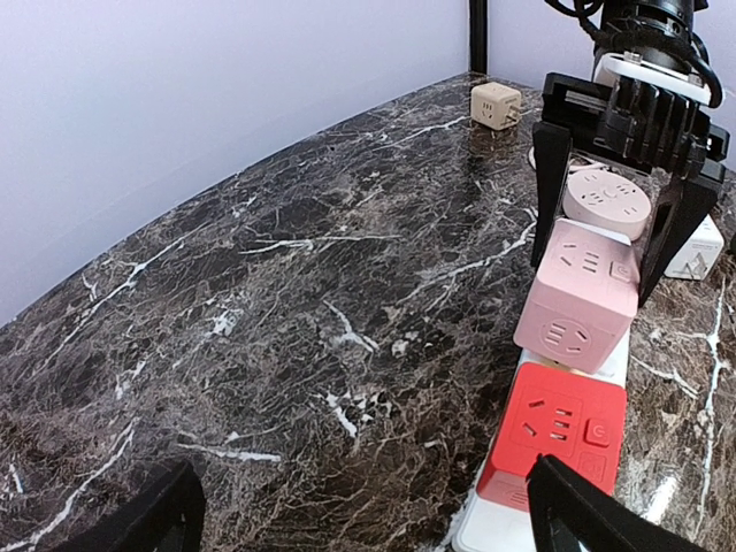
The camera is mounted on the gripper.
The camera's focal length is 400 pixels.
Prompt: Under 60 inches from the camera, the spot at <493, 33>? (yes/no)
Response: yes

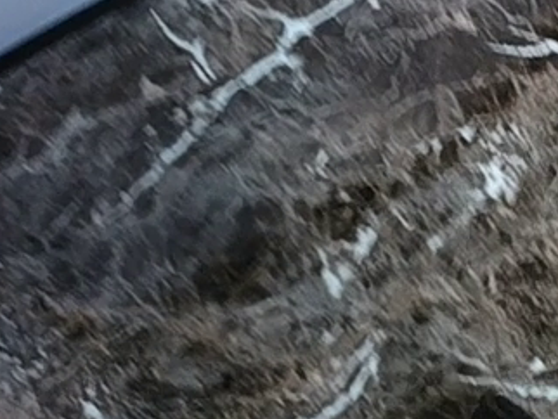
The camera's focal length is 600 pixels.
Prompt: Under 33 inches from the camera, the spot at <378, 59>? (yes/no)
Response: yes

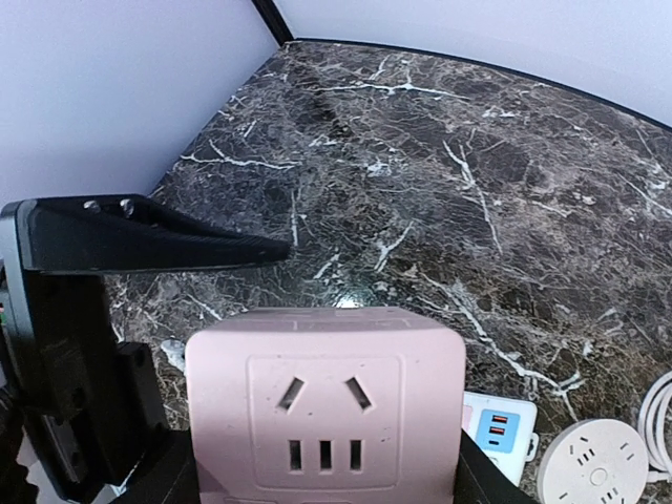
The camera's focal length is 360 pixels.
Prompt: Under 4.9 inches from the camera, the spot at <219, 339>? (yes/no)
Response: yes

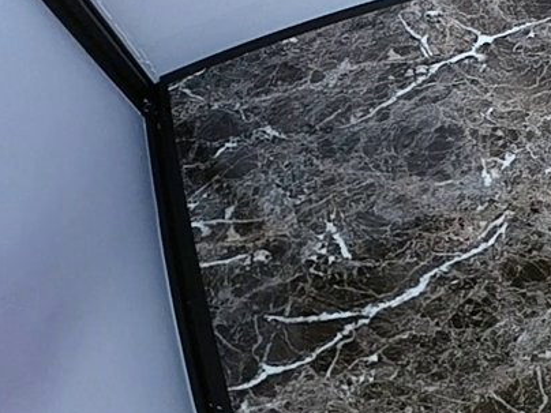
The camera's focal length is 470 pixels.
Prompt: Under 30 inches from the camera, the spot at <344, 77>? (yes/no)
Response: yes

